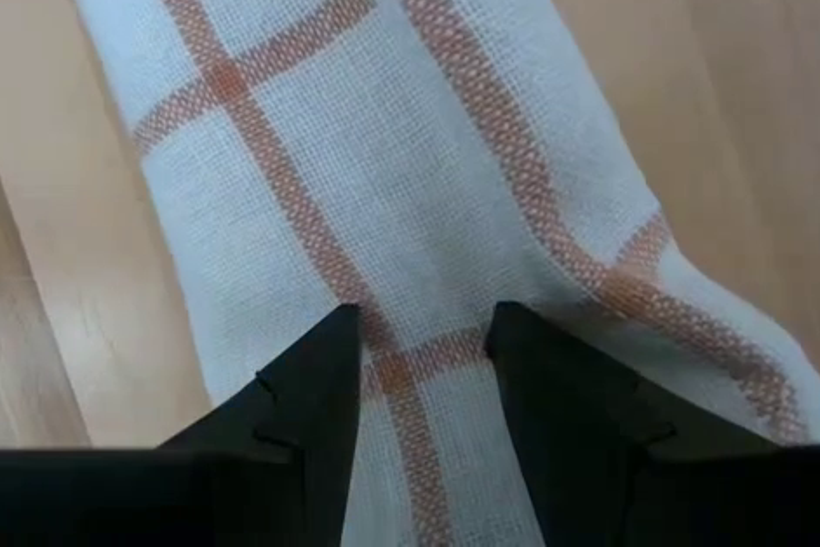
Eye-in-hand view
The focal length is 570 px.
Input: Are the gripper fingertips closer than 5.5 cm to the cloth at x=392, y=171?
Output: Yes
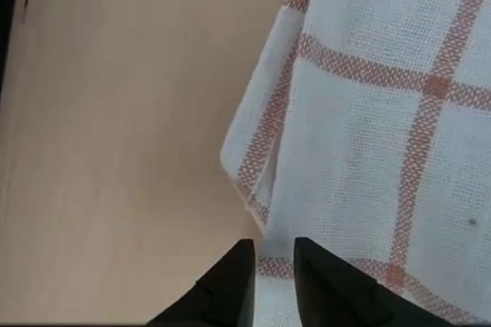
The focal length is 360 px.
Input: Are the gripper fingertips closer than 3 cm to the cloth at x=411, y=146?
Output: No
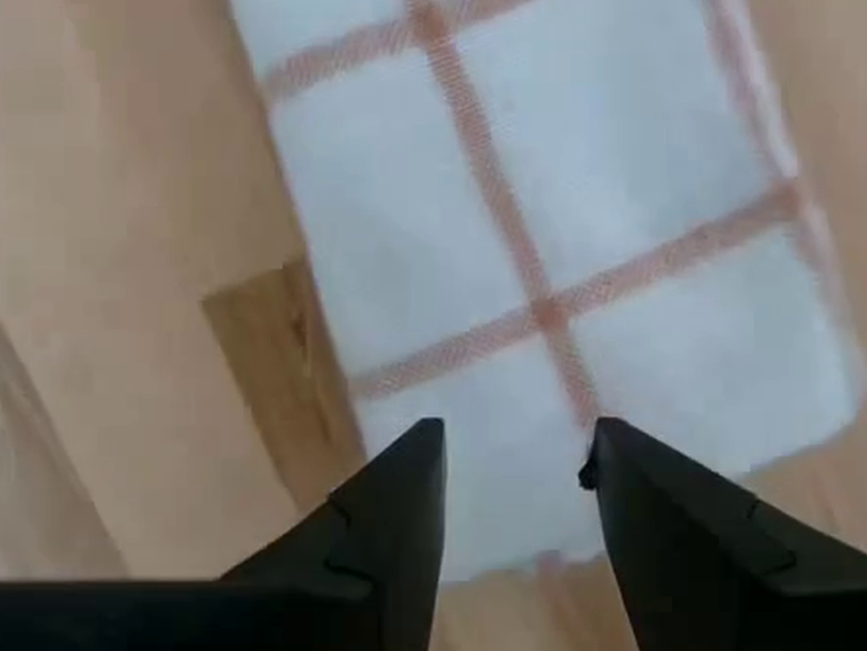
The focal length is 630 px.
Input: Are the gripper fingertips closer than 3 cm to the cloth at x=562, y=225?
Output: No
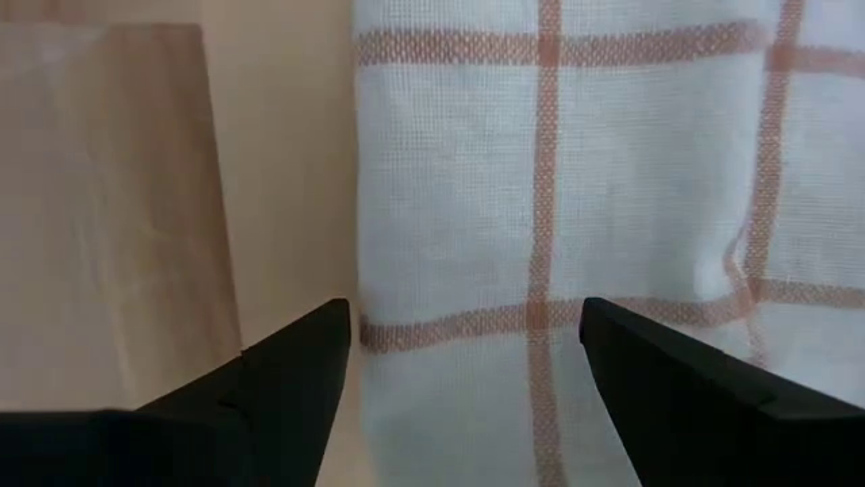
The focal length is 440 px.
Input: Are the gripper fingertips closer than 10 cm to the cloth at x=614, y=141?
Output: Yes
